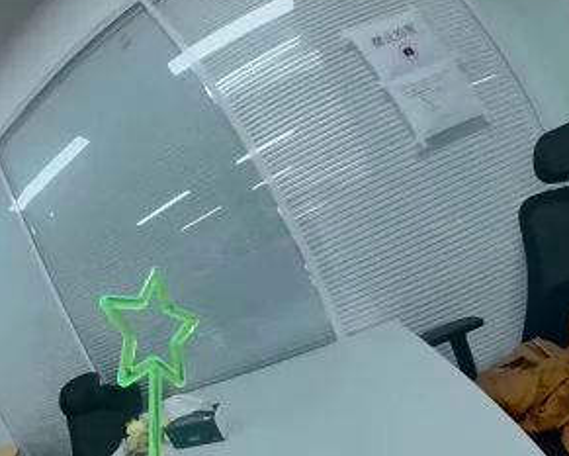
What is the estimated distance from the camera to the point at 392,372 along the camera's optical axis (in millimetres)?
694

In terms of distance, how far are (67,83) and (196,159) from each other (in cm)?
79.3

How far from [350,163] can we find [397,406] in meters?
0.785

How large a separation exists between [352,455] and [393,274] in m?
0.712

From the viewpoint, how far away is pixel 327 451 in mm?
472

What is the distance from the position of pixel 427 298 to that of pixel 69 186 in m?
1.500

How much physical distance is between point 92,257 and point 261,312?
765mm

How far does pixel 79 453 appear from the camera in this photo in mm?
795

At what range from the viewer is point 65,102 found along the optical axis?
1169 millimetres

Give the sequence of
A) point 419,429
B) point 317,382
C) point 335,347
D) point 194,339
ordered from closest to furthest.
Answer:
point 419,429 < point 317,382 < point 335,347 < point 194,339

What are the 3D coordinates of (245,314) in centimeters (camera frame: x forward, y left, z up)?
(108.4, 13.3, -31.3)

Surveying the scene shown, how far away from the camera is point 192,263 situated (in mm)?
1101

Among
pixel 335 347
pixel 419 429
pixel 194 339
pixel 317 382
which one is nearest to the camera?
pixel 419 429

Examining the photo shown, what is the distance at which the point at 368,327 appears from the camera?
3.498 feet

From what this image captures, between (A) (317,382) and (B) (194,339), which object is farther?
(B) (194,339)

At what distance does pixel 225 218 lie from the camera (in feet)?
3.648

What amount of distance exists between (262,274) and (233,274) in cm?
10.8

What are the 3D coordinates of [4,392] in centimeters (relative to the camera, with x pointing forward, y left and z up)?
(105.2, 166.2, -92.8)

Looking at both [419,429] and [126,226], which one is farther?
[126,226]

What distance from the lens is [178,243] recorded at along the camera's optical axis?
3.634 ft

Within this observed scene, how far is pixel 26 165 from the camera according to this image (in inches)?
45.41

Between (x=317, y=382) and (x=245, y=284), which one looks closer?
(x=317, y=382)

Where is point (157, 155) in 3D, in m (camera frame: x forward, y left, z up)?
(1.135, 0.471, 0.308)
